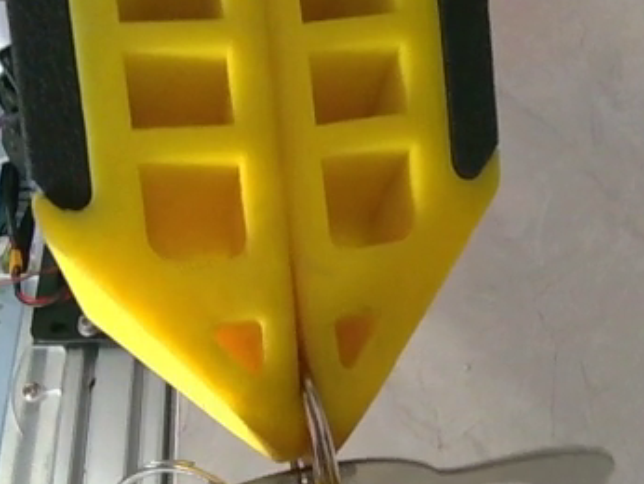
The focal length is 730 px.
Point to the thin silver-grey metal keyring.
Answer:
[317,460]

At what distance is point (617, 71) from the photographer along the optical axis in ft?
1.977

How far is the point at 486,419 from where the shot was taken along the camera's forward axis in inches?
16.85

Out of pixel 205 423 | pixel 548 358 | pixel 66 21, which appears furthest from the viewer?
pixel 548 358

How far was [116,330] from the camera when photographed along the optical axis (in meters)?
0.082

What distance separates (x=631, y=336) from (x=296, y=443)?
1.428 ft

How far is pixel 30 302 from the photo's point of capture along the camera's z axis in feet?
1.430

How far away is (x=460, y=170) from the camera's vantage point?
8.1 centimetres

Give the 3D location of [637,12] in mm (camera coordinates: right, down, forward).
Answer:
(277, -202, 649)

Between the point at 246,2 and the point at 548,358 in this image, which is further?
the point at 548,358

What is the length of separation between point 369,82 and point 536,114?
51.7 centimetres

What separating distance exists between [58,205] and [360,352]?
0.115 ft

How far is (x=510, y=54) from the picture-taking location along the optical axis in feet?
1.989

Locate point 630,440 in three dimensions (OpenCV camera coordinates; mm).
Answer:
(180, 116, 426)

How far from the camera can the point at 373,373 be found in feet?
0.264

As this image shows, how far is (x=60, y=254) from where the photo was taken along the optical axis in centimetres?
7.4

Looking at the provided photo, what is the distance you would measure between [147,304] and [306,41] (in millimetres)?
32

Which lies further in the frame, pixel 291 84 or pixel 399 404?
pixel 399 404
